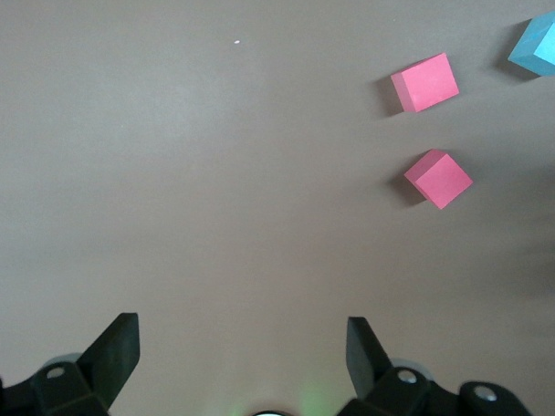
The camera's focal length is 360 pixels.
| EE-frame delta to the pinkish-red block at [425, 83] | right: 23cm, up: 19cm and forward: 33cm |
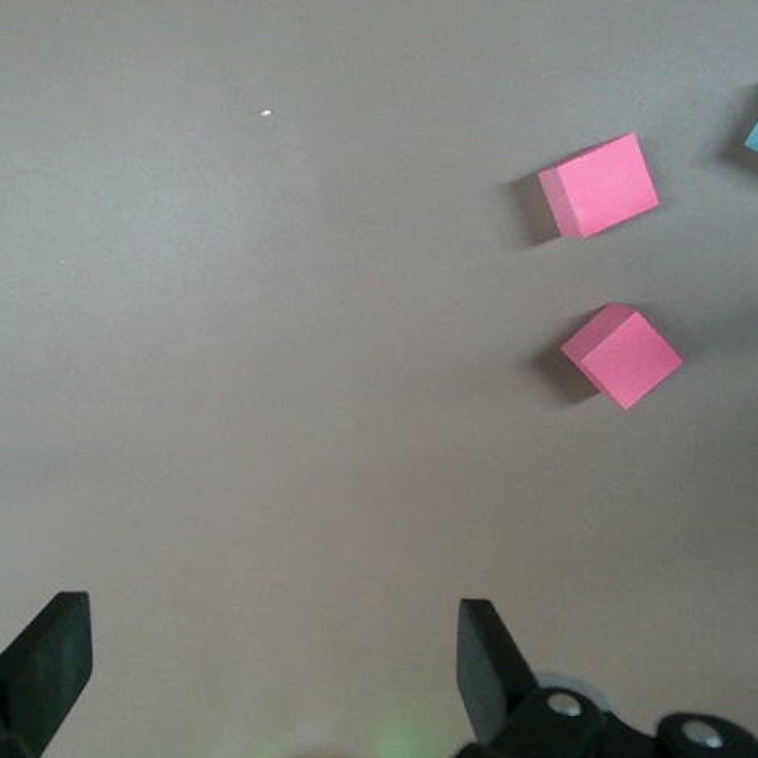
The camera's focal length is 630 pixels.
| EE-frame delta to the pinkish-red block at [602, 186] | right: 23cm, up: 19cm and forward: 33cm |
